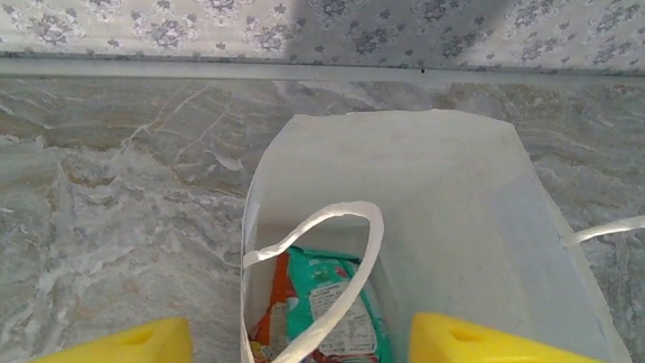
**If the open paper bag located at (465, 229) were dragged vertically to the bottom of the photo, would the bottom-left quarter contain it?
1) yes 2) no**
2

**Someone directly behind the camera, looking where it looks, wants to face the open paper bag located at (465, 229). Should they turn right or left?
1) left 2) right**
2

